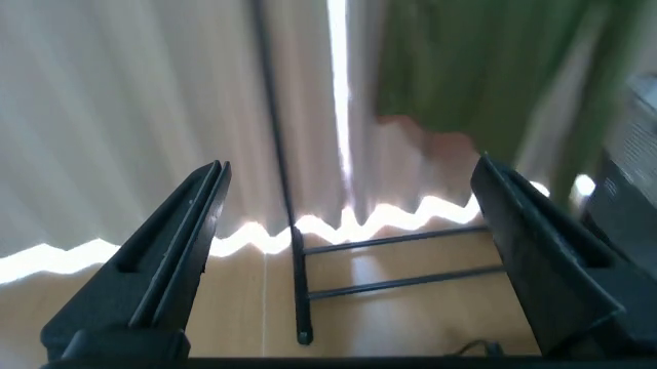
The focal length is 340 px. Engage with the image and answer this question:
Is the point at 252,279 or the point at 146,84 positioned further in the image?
the point at 252,279

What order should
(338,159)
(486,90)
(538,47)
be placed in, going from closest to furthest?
(538,47) < (486,90) < (338,159)

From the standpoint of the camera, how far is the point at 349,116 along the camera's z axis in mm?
868

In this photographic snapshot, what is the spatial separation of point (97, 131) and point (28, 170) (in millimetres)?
245

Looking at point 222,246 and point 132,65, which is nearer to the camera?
point 132,65

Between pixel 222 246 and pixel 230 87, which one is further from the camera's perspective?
pixel 222 246

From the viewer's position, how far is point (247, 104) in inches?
32.58

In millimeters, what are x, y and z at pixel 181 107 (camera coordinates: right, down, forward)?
(-342, -182, 797)

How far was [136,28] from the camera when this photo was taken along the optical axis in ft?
2.27

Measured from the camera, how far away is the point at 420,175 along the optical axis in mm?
1015

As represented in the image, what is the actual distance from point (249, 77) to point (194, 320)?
65.2cm

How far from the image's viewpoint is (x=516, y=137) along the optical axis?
64.8cm

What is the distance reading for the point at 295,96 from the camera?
86.5 centimetres

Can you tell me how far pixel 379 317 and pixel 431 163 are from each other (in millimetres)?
461

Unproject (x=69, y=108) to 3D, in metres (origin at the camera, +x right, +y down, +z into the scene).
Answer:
(-0.591, -0.174, 0.771)

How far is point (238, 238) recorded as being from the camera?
109.2cm

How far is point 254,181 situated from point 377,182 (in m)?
0.37

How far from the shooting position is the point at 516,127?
0.64 meters

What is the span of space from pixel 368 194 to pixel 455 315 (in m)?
0.41

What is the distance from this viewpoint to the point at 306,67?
0.81 meters

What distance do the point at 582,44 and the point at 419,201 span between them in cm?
62.6

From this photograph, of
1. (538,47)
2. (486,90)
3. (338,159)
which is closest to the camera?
(538,47)

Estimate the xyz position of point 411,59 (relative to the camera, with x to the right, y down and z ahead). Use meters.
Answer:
(0.194, -0.278, 0.754)
